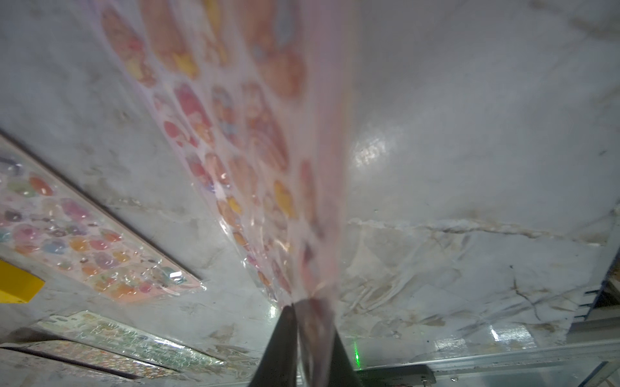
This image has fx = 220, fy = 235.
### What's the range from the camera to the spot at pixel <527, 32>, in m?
It's roughly 0.064 m from the lens.

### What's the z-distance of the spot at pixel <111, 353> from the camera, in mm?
Roughly 305 mm from the viewpoint.

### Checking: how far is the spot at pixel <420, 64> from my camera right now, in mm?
Roughly 70 mm from the viewpoint.

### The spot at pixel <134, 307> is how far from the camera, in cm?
Roughly 20.2 cm.

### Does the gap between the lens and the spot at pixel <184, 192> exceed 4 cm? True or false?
True.

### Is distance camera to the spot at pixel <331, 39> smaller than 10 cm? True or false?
True.

